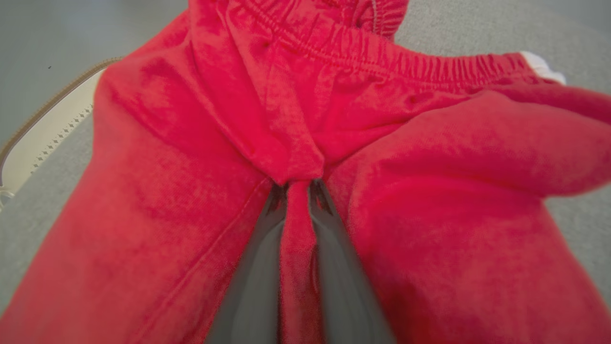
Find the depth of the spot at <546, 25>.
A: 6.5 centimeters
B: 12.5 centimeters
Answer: B: 12.5 centimeters
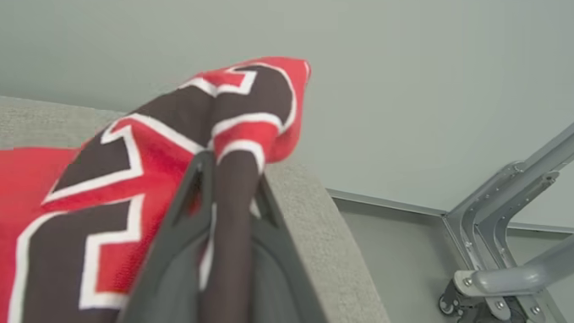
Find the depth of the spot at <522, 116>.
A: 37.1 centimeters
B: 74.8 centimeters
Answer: B: 74.8 centimeters
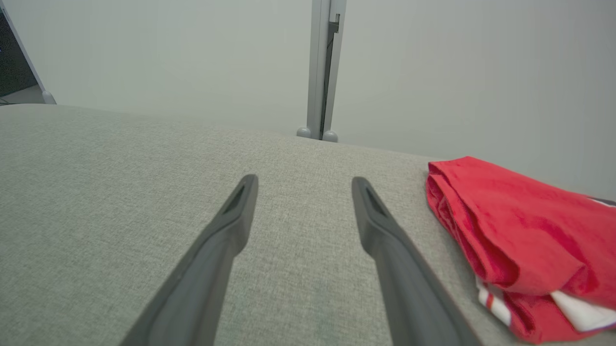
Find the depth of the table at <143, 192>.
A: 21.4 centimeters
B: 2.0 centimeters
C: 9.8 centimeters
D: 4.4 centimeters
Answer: A: 21.4 centimeters
